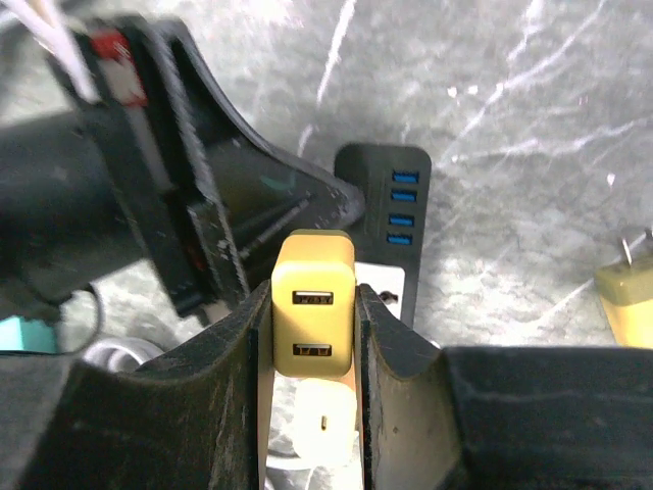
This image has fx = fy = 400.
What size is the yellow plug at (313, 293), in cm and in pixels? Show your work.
True size ≈ 5.2 cm
Endpoints: (313, 230), (313, 377)
Apparent size = 377 − 230 = 147 px
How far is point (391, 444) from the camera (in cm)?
6.5
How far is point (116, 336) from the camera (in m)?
0.286
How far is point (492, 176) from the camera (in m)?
0.217
